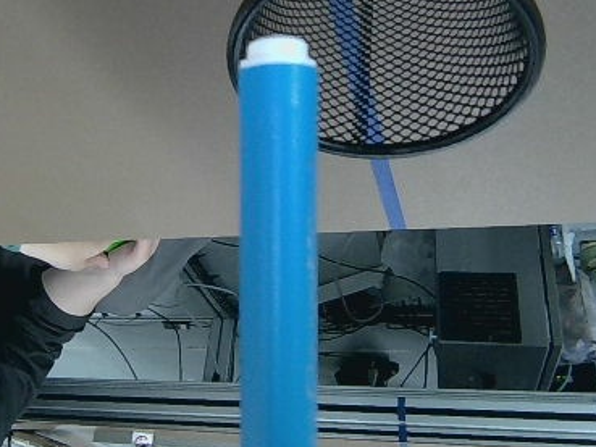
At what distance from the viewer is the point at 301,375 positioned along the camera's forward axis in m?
0.135

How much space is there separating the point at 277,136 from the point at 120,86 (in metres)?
0.286

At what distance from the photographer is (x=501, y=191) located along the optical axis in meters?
0.445

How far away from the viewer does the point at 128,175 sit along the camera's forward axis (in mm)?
463

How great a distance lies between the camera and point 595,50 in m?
0.347

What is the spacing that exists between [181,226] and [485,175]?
20.3 centimetres

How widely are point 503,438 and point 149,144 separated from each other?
2.528 ft

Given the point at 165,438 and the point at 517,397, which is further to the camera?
the point at 165,438

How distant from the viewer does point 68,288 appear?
105.7 cm

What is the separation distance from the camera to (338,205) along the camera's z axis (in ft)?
1.547

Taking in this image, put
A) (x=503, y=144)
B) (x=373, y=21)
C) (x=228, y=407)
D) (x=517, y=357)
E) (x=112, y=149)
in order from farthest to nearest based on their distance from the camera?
1. (x=517, y=357)
2. (x=228, y=407)
3. (x=112, y=149)
4. (x=503, y=144)
5. (x=373, y=21)

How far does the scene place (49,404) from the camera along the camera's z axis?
1.218 metres

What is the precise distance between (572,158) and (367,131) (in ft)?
0.629

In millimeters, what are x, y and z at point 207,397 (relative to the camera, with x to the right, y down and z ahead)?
(-139, 268, 1154)

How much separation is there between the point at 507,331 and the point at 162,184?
1247 millimetres

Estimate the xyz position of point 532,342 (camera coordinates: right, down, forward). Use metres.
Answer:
(0.460, 0.236, 1.560)

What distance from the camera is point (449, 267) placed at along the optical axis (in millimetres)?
1673

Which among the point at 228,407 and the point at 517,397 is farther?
the point at 228,407

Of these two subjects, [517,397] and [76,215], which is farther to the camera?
[517,397]

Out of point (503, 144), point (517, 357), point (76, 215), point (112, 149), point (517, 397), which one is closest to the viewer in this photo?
point (503, 144)

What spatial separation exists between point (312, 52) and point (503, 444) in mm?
886

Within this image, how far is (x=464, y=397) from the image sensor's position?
106.7 centimetres

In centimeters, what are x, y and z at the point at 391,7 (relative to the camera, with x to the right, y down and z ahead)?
(3.3, -7.6, 26.4)
